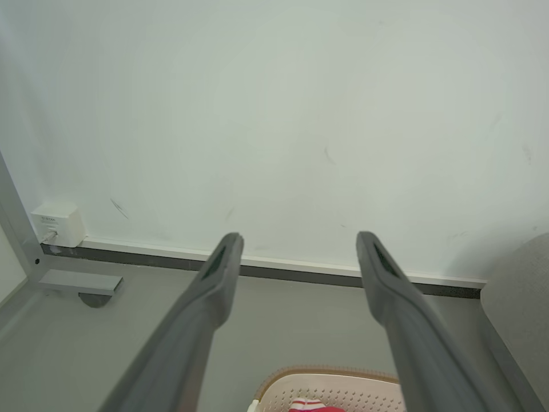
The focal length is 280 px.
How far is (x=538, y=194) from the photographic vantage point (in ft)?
1.958

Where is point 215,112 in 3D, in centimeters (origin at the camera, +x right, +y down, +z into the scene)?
(-11.6, -18.6, 57.1)

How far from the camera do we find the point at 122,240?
29.51 inches

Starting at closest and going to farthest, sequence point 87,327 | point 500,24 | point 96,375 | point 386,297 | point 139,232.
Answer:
point 386,297 < point 500,24 < point 96,375 < point 87,327 < point 139,232

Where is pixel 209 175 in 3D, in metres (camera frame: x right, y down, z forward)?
(-0.144, -0.067, 0.641)

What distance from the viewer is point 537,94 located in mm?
497

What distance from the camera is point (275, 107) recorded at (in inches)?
21.90

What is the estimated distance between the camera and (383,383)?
1.353 feet

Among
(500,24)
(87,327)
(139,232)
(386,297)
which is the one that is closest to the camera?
(386,297)

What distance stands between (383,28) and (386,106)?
0.427 feet

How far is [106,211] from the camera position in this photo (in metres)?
0.708

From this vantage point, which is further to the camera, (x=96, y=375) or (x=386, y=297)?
(x=96, y=375)

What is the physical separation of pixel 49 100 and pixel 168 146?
0.805ft

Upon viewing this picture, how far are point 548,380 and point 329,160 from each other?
1.842 ft

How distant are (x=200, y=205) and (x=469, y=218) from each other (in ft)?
2.135

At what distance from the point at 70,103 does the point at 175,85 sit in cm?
22.6

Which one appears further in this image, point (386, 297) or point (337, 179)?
point (337, 179)

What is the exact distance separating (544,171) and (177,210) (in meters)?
0.845

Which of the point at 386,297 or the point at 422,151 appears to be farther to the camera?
the point at 422,151

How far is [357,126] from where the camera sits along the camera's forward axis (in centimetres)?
56.0

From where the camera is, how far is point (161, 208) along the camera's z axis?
693 millimetres

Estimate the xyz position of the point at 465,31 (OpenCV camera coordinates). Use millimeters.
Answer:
(331, -305, 464)

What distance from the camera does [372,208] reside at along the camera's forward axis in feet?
2.132
